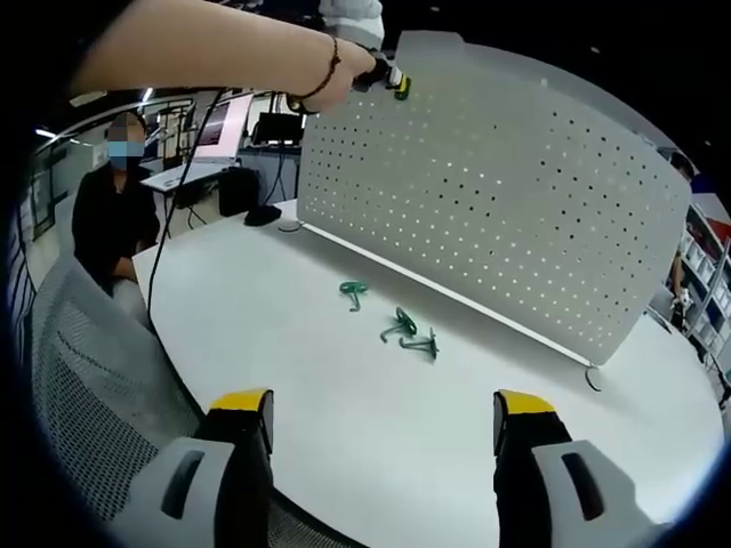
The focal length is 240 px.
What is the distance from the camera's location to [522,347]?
32.0 centimetres

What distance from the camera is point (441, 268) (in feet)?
1.290

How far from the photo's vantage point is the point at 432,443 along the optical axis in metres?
0.188

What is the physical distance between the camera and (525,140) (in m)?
0.240

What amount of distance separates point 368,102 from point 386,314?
35.5cm

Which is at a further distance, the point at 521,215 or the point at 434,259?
the point at 434,259

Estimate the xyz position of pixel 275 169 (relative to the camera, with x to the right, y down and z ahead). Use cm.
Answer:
(-101.1, -107.9, 200.5)

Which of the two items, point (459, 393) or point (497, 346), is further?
point (497, 346)

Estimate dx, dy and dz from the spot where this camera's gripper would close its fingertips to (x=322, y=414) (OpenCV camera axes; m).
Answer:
(-0.065, 0.071, 0.069)

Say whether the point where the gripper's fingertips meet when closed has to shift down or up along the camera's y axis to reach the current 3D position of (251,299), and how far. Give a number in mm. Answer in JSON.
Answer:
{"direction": "up", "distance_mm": 29}

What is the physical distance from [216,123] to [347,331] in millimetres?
837

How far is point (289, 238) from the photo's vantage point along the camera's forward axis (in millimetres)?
479

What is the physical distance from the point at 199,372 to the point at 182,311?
11.5cm

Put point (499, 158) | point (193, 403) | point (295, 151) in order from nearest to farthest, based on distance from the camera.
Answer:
1. point (193, 403)
2. point (499, 158)
3. point (295, 151)

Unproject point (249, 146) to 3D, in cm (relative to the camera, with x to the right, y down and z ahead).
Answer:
(-155.8, -160.1, 224.5)

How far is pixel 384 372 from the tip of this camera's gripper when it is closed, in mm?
134

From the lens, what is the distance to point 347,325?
0.304 meters

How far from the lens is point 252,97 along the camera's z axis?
48.8 centimetres

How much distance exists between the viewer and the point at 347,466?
0.159 metres

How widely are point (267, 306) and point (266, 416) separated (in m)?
0.241

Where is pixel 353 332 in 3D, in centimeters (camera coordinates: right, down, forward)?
(-3.3, 6.5, 29.6)

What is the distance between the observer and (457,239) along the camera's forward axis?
35.7 centimetres

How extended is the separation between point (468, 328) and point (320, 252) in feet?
0.968

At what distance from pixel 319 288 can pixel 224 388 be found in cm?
20.6

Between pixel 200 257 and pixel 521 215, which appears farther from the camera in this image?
pixel 200 257

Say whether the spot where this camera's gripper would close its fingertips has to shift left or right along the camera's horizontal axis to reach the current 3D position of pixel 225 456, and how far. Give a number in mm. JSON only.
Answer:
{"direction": "left", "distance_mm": 62}

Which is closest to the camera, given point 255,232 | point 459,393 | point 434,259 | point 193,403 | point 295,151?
point 193,403
